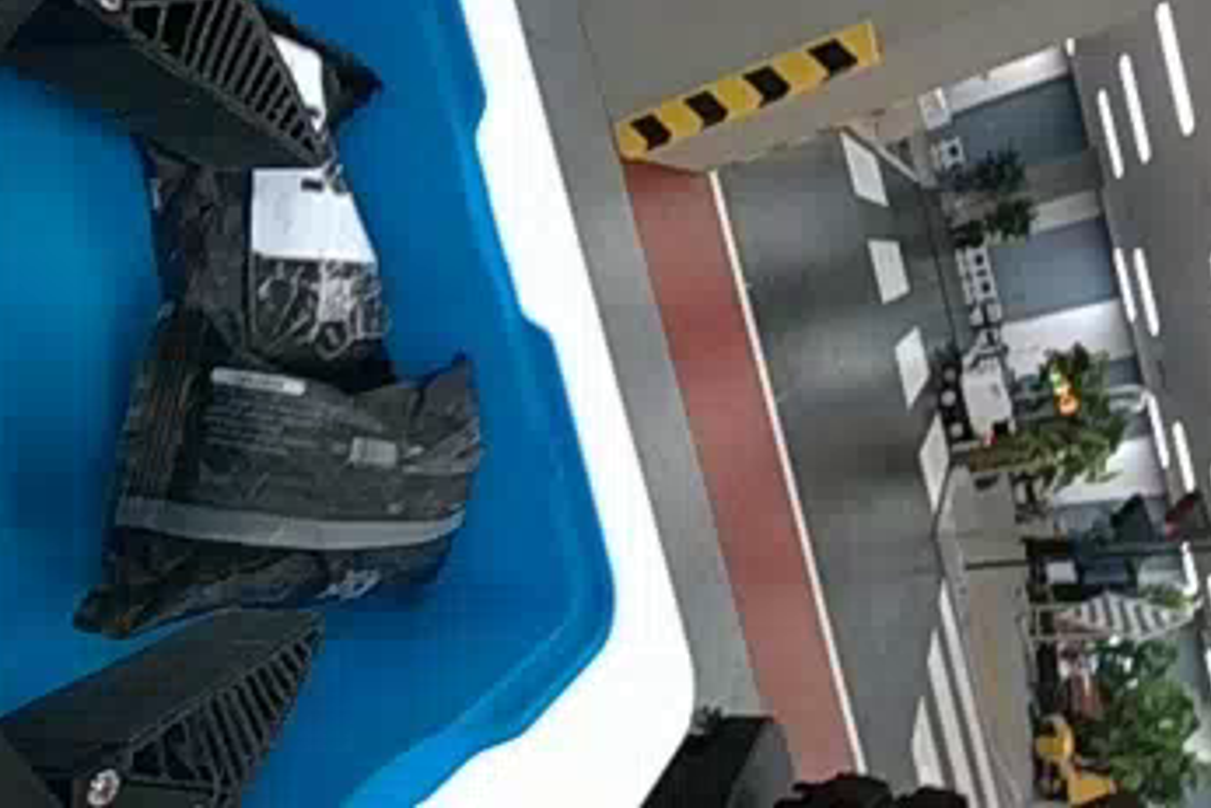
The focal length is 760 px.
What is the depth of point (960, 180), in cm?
1063.2
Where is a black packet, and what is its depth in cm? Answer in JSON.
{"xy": [288, 498], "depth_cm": 21.3}
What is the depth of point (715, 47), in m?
2.183
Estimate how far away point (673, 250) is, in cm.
264.7
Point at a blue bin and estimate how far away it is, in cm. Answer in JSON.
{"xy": [446, 669], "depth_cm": 24.9}
